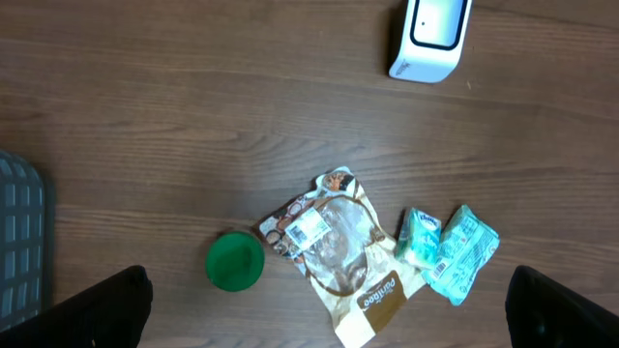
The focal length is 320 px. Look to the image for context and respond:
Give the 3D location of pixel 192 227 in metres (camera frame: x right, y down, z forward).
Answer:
(-0.162, 0.072, 0.431)

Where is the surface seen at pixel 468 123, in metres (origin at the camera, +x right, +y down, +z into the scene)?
(0.252, -0.083, 0.500)

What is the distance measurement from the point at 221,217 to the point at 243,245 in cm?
9.3

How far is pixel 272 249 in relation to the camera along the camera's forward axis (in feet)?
1.450

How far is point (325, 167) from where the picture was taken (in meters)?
0.463

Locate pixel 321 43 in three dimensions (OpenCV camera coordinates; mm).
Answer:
(16, -202, 480)

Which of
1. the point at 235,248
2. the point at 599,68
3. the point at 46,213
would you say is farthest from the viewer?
the point at 599,68

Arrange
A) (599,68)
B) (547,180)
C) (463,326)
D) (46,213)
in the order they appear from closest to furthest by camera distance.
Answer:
(46,213) → (463,326) → (547,180) → (599,68)

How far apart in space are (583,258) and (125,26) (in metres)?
0.792

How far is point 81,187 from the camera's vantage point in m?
0.417

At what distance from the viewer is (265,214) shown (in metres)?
0.445

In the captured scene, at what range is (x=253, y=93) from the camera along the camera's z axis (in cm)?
45.9

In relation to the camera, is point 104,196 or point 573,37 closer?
point 104,196

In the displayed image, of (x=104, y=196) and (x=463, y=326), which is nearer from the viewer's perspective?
(x=104, y=196)

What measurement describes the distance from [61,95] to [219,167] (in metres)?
0.234

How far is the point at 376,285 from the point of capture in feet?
1.402

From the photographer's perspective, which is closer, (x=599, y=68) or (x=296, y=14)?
(x=296, y=14)

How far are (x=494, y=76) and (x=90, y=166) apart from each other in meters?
0.627

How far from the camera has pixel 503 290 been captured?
19.00 inches

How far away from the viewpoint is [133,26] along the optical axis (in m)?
0.445

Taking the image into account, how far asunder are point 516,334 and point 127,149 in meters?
0.468

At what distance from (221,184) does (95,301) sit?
37.6cm

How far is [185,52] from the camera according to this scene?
45.2cm
